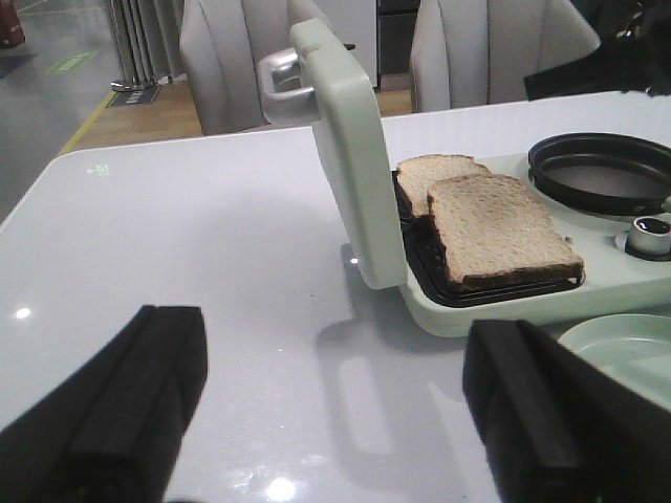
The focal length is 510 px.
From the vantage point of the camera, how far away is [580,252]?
1.485ft

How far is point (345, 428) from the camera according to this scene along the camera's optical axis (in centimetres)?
38.3

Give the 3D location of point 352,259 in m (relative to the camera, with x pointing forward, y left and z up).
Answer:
(0.561, -0.018, -0.034)

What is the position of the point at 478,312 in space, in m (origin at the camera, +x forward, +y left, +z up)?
(0.404, -0.111, -0.066)

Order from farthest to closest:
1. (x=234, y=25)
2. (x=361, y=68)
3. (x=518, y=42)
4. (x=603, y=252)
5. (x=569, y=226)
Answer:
(x=234, y=25) → (x=518, y=42) → (x=569, y=226) → (x=603, y=252) → (x=361, y=68)

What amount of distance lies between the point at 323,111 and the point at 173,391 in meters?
0.253

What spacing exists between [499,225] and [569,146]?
23.0 centimetres

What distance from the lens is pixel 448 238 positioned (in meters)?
0.446

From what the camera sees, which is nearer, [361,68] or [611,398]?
[611,398]

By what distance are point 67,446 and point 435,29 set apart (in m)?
1.351

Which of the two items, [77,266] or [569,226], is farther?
[77,266]

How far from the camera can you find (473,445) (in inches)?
14.42

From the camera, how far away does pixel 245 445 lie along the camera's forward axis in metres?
0.376

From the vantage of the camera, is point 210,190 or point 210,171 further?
point 210,171

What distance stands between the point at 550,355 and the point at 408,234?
40.8 centimetres

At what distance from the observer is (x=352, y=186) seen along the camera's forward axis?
323mm

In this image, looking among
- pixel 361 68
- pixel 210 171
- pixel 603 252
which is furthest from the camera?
pixel 210 171

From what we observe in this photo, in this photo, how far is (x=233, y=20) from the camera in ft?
5.200

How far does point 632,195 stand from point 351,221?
34.5cm

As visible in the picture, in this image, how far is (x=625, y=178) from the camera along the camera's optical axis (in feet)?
1.865

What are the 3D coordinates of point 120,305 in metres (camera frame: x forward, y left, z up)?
(0.519, 0.217, -0.077)

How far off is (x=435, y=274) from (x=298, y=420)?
0.540 ft

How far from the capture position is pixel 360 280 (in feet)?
1.736
